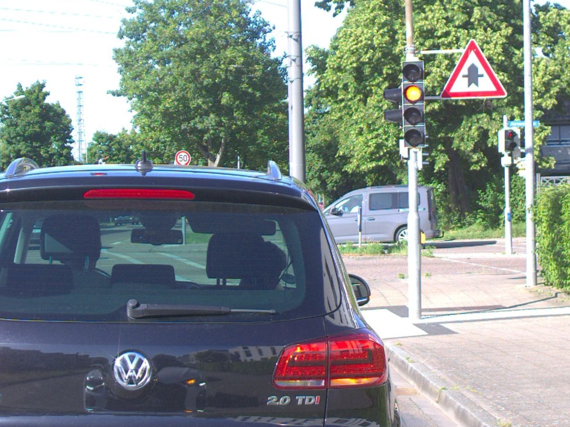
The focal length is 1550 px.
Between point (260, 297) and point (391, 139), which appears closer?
point (260, 297)

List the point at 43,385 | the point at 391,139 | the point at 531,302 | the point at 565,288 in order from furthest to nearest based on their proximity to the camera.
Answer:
the point at 391,139, the point at 565,288, the point at 531,302, the point at 43,385

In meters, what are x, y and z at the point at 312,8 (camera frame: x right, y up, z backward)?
(0.93, 6.80, -51.68)

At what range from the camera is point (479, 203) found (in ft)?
172

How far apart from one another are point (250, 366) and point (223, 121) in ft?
206

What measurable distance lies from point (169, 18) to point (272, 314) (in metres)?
64.2

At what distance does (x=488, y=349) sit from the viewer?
15.2m

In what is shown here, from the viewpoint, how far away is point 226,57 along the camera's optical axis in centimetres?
6632

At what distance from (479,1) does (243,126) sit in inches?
797

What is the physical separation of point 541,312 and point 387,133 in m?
29.8

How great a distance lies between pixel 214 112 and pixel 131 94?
3983 mm

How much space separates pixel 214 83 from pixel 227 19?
9.46 feet

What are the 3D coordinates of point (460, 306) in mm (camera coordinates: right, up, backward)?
(2469, -1301, -21875)

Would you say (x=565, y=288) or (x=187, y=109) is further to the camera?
(x=187, y=109)

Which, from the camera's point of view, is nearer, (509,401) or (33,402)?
(33,402)

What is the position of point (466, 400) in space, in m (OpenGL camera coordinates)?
(1.33, -1.36, -11.40)

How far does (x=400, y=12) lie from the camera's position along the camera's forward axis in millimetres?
51553

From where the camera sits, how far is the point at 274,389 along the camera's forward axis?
4.67 meters

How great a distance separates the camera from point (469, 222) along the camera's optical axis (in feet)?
171

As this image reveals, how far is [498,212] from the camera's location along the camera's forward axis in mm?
50336

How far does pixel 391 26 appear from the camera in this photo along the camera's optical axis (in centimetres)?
4931

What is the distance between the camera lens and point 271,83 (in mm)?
68624

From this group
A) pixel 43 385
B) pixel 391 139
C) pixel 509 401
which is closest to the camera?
pixel 43 385
